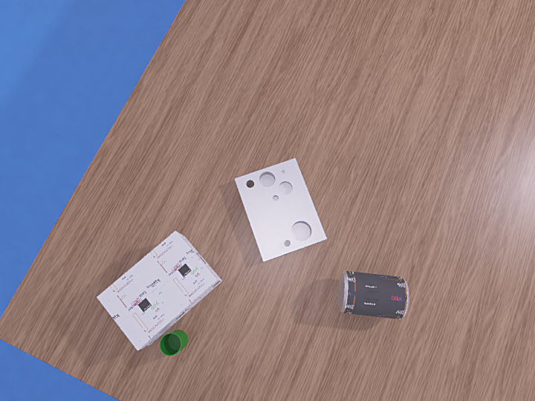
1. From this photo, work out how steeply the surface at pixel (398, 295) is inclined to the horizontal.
around 6°
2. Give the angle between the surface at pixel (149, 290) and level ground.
around 0°
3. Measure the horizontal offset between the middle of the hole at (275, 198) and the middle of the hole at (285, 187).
around 2.8 cm
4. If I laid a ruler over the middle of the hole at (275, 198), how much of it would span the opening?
around 1.1 cm
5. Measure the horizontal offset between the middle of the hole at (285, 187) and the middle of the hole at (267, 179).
around 4.0 cm
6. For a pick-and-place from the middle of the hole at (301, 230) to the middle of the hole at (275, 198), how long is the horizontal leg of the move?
around 8.0 cm
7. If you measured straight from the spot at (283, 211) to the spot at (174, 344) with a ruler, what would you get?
around 31.6 cm
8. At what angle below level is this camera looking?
around 77°
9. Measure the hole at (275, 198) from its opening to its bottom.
around 1.0 cm
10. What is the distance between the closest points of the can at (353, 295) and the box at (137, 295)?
around 21.9 cm
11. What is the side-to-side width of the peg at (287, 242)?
around 1.2 cm
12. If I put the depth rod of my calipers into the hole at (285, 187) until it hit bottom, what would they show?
around 1.1 cm
